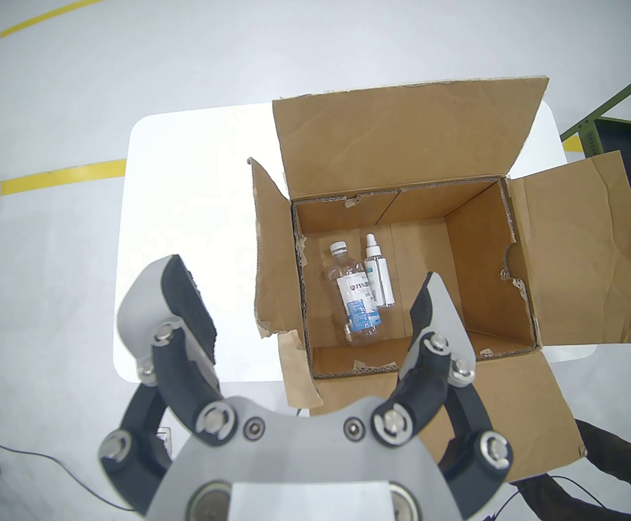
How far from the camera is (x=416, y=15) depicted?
126.4 centimetres

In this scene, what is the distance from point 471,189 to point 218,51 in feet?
5.24

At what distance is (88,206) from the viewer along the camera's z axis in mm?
1148

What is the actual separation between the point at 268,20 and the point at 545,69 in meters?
1.65

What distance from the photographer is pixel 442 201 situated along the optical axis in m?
0.38

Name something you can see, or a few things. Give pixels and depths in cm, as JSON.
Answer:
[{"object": "slim white spray bottle", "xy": [377, 277], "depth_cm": 42.0}, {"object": "brown cardboard box", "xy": [483, 277], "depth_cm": 36.9}]

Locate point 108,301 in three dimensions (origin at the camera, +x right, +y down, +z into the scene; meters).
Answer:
(-0.938, 0.186, 1.078)

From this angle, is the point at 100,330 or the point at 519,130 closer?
the point at 519,130

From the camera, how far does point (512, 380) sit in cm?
26.1

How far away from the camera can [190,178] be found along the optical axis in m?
0.51

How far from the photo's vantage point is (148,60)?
49.73 inches

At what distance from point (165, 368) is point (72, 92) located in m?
2.07

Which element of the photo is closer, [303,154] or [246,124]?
[303,154]

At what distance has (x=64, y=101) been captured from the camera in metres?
1.25

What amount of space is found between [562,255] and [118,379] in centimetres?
150.0

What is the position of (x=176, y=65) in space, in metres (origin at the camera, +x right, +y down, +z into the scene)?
(-0.732, -1.109, 1.252)

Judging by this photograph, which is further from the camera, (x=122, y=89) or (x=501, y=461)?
(x=122, y=89)

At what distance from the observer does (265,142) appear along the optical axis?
1.671 feet
